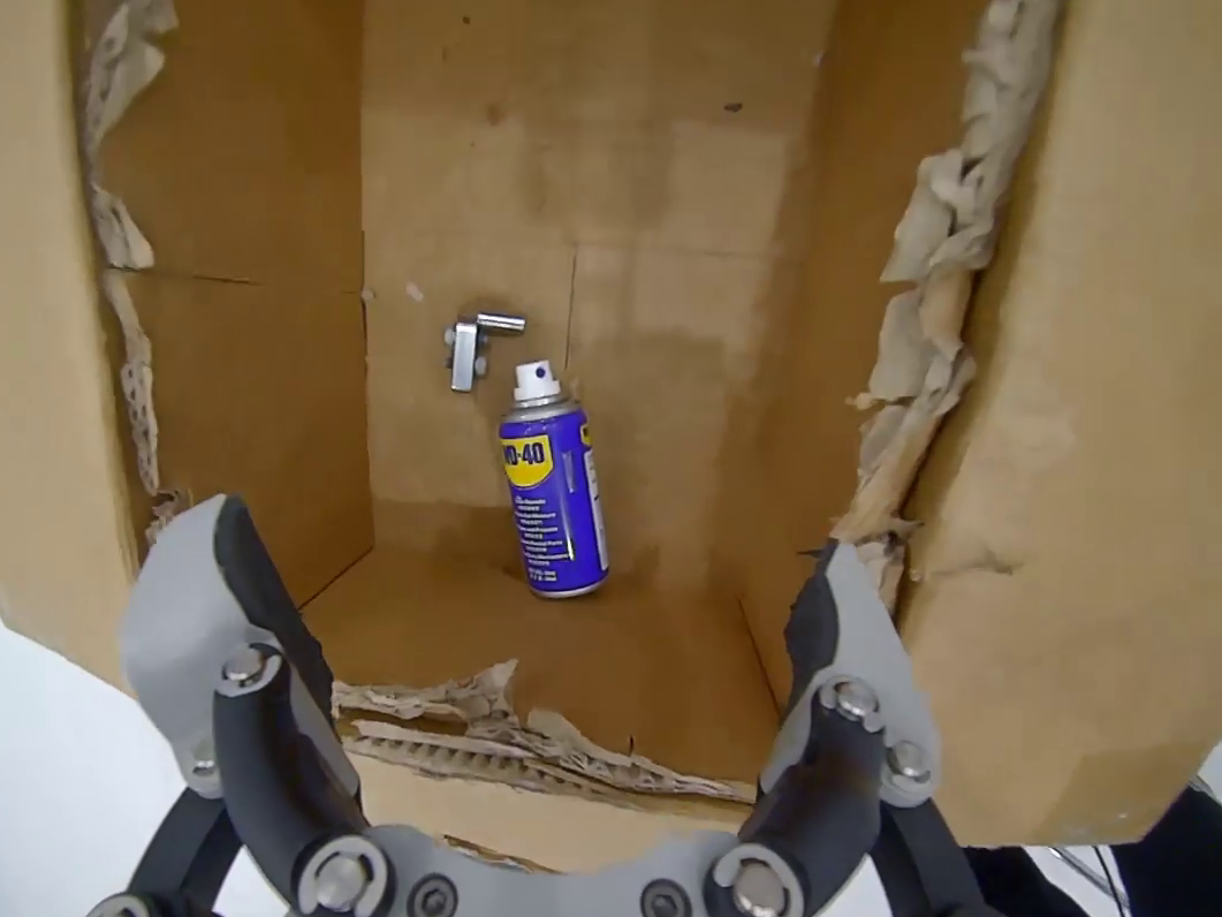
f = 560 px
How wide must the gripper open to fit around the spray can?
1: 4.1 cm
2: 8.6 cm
1: 4.1 cm
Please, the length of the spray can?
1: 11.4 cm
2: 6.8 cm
1: 11.4 cm
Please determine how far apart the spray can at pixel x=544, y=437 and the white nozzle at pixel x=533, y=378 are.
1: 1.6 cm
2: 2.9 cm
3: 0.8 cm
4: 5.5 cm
2: 2.9 cm
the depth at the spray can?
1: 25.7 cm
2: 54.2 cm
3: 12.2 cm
1: 25.7 cm
